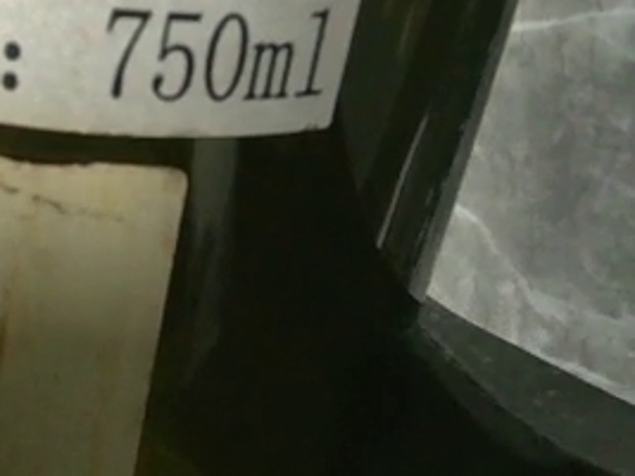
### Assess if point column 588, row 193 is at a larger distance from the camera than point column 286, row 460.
yes

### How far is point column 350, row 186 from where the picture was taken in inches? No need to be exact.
3 inches

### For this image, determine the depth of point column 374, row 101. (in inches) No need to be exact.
3 inches

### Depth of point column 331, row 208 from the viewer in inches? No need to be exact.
3 inches

